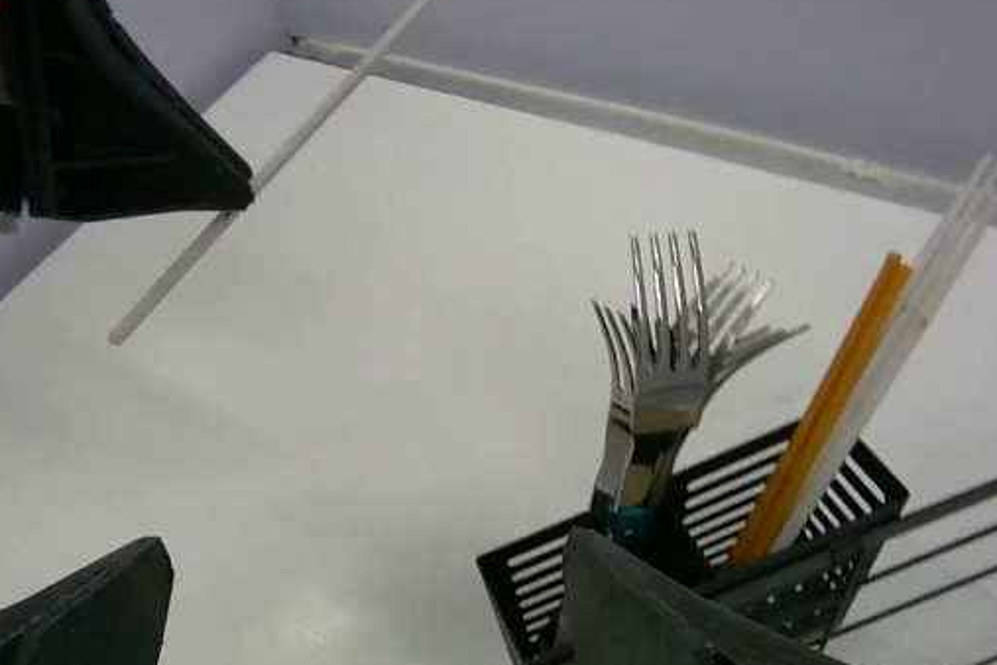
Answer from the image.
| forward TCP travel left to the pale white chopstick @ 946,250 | 130 millimetres |
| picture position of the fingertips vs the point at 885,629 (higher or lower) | Higher |
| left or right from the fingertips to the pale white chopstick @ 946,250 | Right |
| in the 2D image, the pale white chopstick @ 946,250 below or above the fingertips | Above |
